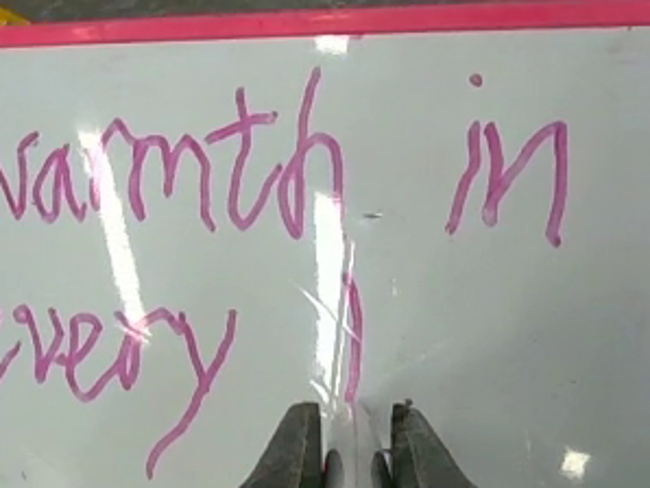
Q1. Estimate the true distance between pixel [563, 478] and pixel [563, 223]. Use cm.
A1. 5.8 centimeters.

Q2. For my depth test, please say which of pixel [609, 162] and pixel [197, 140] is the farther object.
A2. Pixel [197, 140].

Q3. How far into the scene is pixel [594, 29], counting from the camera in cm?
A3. 17.9 centimeters.

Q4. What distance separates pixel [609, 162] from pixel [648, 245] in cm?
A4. 1.9 centimeters.

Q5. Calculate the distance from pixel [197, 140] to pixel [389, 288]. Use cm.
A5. 6.3 centimeters.

